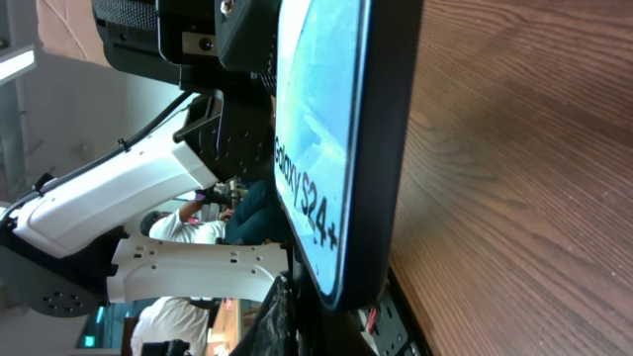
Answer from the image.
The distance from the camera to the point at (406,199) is 478 mm.
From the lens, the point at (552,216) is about 280 mm away.
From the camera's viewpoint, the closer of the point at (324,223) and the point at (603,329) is the point at (324,223).
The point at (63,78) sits 3735 mm from the camera.
